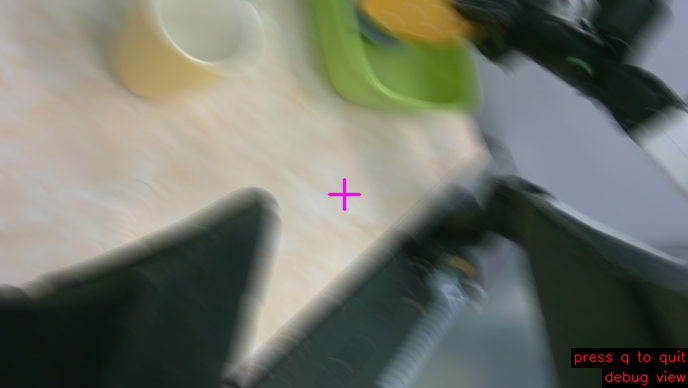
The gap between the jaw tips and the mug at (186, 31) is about 29.2 cm.
